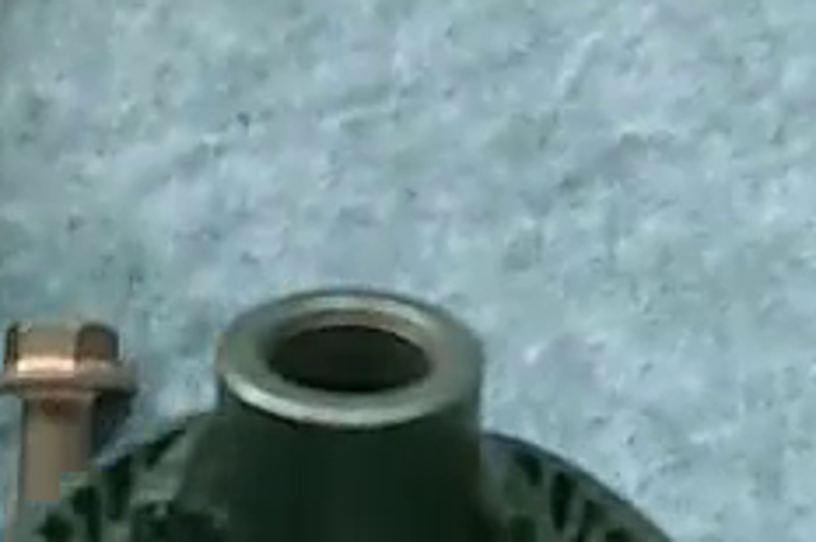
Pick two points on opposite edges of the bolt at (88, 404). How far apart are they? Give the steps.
Actual size ≈ 1.6 cm
Endpoints: (23, 419), (135, 394)
Size in the image = sqrt((135 - 23)^2 + (419 - 394)^2) = 115 px
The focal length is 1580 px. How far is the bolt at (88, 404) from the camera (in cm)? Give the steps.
Distance from the camera = focal length * actual size / size in the image = 1580 * 1.6 / 115 = 22.0 cm
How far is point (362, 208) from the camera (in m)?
0.22
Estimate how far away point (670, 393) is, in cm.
19.9
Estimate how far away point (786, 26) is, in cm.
20.8
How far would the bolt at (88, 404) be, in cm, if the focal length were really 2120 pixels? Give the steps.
Distance from the camera = focal length * actual size / size in the image = 2120 * 1.6 / 115 = 29.5 cm
